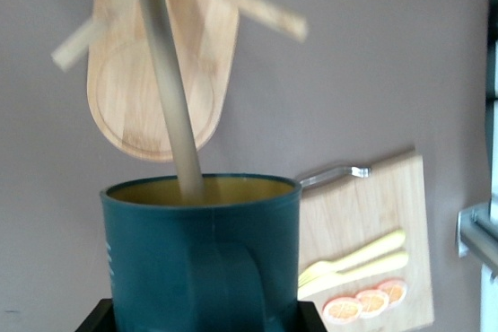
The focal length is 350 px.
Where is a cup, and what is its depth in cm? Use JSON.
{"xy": [205, 274], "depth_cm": 9.9}
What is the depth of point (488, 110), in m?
0.411
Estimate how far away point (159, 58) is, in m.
0.292
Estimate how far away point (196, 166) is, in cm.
34.7
